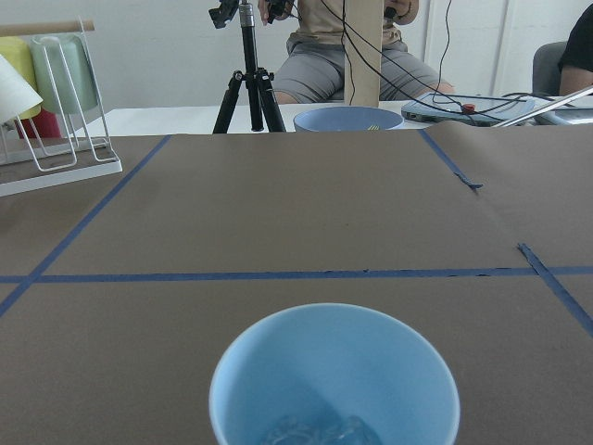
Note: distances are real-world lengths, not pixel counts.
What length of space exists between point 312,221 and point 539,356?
8.78 inches

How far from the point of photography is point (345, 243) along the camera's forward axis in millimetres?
378

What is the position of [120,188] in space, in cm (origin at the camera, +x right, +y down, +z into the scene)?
(-20.6, -4.3, 50.5)

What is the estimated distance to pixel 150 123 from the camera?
1174 mm

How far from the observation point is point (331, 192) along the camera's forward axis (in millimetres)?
476

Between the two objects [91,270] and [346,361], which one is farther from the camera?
[91,270]

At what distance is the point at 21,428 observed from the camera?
0.732 ft

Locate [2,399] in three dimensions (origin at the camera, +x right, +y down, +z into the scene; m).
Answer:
(-0.165, 0.098, 0.240)

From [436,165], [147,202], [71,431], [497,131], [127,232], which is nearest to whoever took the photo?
[71,431]

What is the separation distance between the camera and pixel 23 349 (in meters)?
0.27

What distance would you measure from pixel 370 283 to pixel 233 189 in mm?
227

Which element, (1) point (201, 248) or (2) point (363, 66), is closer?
(1) point (201, 248)

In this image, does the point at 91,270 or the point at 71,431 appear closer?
the point at 71,431

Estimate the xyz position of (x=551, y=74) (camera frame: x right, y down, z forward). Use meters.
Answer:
(0.890, -0.526, 1.500)

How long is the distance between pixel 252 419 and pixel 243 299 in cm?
12.6

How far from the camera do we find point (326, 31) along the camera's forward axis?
1567mm

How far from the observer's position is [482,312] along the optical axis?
0.29m

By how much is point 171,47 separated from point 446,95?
5.538 feet

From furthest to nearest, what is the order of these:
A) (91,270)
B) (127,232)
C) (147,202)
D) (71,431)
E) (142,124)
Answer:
(142,124) → (147,202) → (127,232) → (91,270) → (71,431)

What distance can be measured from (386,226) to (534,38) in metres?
2.55

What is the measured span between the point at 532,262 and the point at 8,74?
1.797ft

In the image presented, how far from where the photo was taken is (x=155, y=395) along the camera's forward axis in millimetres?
240

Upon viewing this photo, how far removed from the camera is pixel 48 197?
0.49 m
